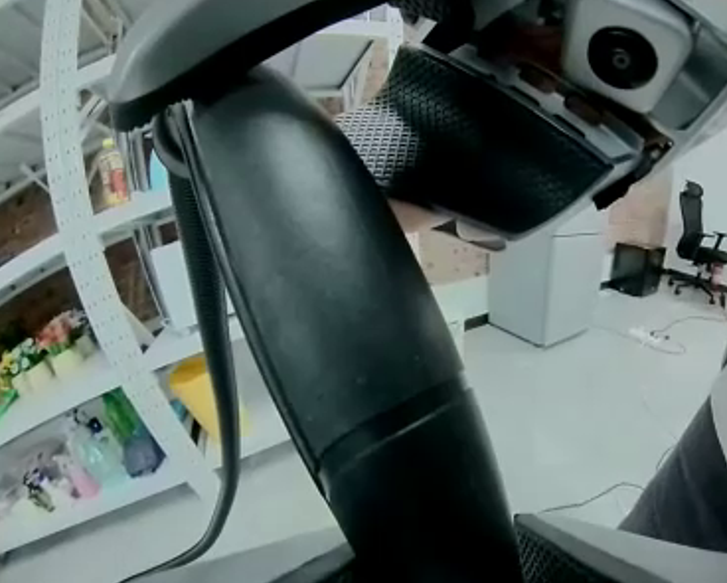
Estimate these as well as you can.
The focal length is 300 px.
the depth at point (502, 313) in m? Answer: 1.84
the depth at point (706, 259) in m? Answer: 1.81
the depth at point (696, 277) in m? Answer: 1.96
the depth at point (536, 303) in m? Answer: 1.52
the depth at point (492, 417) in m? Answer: 1.09
